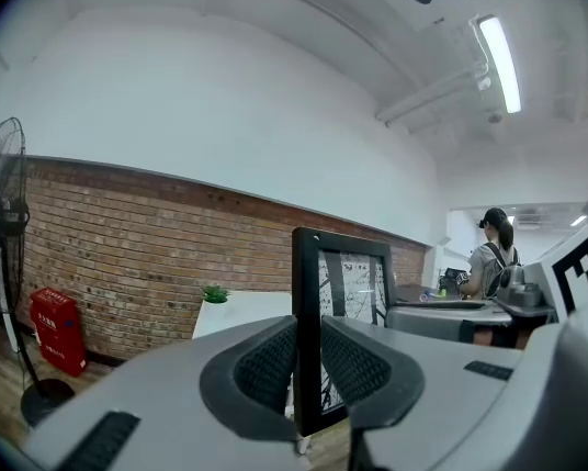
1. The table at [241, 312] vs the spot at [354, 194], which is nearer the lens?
The table at [241, 312]
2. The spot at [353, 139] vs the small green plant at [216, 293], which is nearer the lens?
The small green plant at [216, 293]
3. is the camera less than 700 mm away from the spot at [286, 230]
Nope
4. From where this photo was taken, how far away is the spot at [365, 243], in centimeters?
13.5 cm
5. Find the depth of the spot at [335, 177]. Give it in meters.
1.318 m
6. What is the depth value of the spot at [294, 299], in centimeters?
11.4 cm
